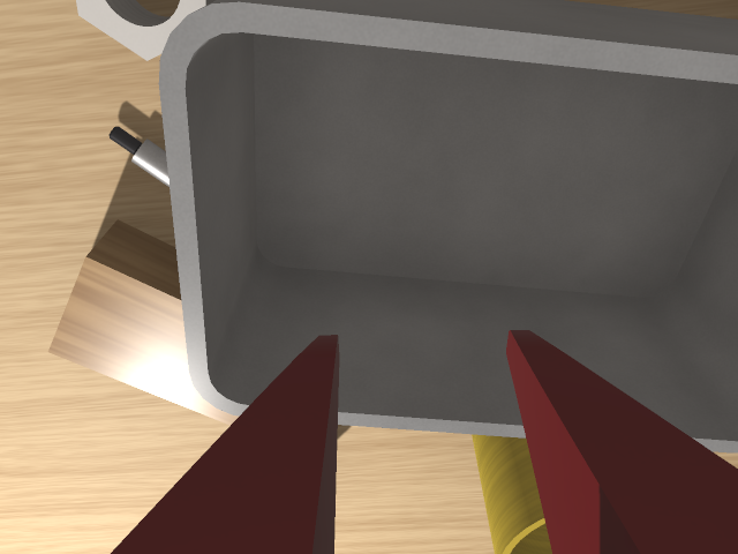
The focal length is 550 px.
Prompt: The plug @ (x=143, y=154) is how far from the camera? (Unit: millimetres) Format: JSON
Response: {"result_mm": 201}

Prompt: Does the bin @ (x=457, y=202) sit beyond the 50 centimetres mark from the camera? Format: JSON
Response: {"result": false}

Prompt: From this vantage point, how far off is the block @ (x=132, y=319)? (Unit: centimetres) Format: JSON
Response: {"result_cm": 21.7}

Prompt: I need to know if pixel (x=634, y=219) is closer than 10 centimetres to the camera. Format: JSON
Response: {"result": false}

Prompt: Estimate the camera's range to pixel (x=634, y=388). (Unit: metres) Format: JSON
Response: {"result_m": 0.192}

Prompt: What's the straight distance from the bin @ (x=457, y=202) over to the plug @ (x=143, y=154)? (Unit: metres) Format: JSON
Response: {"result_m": 0.119}

